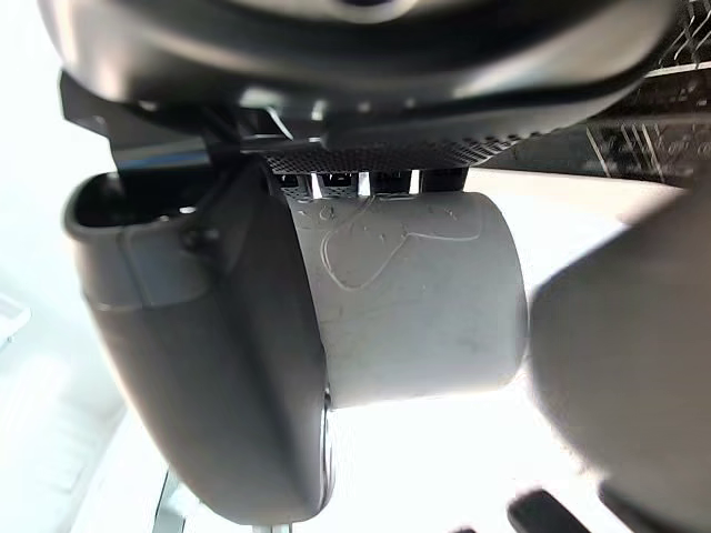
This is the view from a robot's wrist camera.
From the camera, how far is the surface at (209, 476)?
Approximately 6.0 centimetres.
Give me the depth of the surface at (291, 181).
Approximately 9.6 centimetres.
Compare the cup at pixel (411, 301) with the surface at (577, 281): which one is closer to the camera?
The cup at pixel (411, 301).
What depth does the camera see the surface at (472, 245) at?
Approximately 9.0 centimetres.
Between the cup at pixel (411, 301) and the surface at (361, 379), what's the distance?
Approximately 2.3 centimetres.
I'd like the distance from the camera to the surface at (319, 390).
Approximately 7.6 centimetres.
